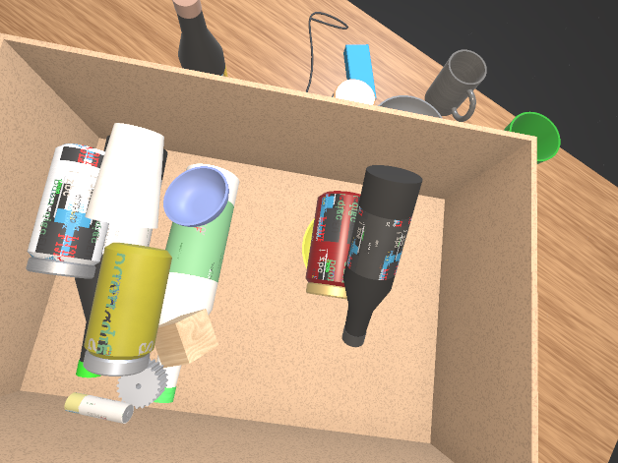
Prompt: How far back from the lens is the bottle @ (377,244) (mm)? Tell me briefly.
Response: Roughly 387 mm from the viewpoint.

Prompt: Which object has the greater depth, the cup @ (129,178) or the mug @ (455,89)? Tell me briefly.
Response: the mug

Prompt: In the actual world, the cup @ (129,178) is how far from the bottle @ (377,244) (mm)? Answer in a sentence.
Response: The distance is about 260 mm.

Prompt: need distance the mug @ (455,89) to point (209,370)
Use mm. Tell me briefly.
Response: Somewhere around 588 mm.

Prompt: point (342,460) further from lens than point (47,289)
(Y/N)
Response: N

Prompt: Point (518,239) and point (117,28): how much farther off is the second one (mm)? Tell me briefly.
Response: Close to 232 mm.

